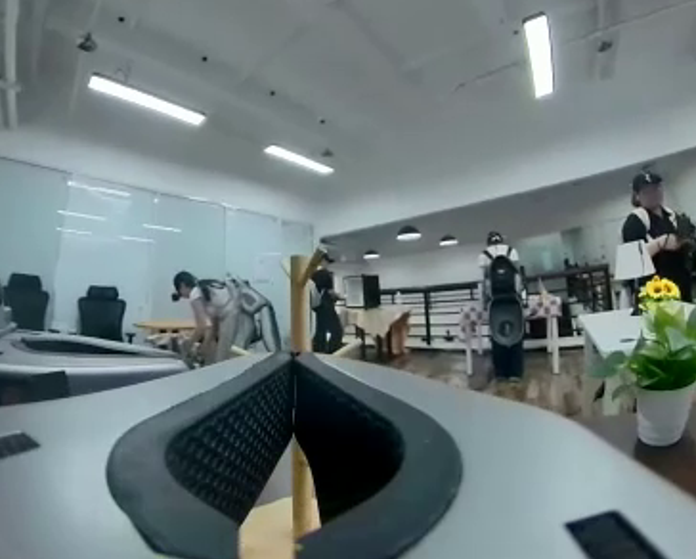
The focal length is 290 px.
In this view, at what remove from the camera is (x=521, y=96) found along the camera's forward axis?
3391 mm

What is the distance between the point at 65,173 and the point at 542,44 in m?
4.908

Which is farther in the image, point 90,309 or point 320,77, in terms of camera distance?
point 320,77

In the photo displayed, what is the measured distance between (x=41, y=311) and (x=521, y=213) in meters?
7.270

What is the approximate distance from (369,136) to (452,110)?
1.451m

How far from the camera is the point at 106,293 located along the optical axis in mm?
2512

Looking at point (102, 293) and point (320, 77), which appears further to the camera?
point (320, 77)

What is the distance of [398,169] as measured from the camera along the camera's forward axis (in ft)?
15.238

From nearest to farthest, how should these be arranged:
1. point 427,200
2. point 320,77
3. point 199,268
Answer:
point 320,77, point 199,268, point 427,200

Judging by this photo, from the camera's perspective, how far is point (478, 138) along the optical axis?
3865mm

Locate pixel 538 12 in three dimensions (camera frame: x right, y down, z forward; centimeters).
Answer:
(217.5, -259.9, 200.7)

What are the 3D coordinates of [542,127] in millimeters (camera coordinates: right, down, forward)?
(2798, -1936, 3367)

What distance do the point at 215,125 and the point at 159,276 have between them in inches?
93.15

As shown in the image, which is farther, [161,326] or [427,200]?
[427,200]

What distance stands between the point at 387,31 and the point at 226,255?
3566 millimetres

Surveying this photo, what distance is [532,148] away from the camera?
350.3 centimetres

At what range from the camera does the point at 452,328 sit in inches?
192.38

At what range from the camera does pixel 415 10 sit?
2.101 m

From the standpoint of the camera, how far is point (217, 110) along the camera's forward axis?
3225 millimetres

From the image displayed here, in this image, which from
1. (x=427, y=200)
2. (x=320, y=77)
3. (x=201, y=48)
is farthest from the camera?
(x=427, y=200)

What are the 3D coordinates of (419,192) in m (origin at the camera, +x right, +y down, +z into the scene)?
(1.185, -1.360, 4.516)

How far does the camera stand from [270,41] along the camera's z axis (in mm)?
2338

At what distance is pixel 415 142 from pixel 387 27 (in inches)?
86.07
